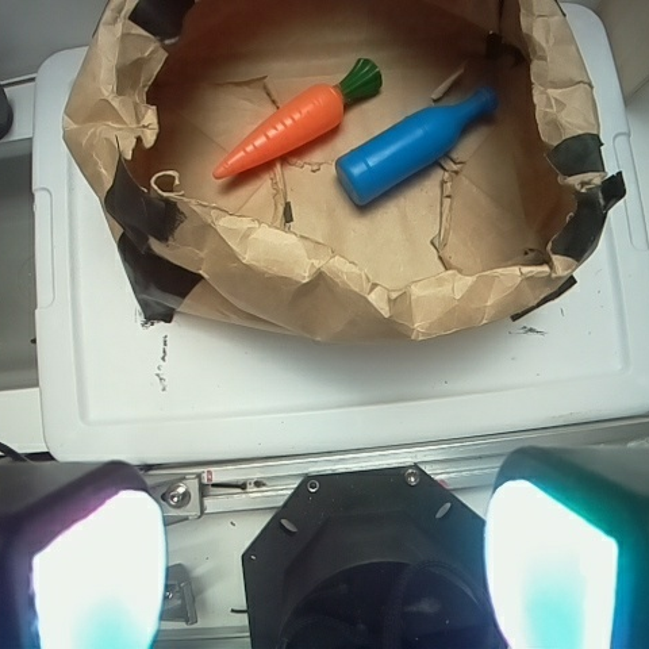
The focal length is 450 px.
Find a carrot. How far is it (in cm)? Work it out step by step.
Location: (311, 114)
Edges: (215, 168), (379, 74)
Span in the image = √((379 − 215)² + (168 − 74)²) = 189 px
Physical span ≈ 12.8 cm
Distance = focal length × physical span / span in the image = 450 × 12.8 / 189 = 30.5 cm
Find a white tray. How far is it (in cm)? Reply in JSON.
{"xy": [191, 388], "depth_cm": 29.1}
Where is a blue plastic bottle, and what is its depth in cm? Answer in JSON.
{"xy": [426, 135], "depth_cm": 27.8}
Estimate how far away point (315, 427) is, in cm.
28.9
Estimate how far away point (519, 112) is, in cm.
28.6
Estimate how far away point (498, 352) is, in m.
0.294
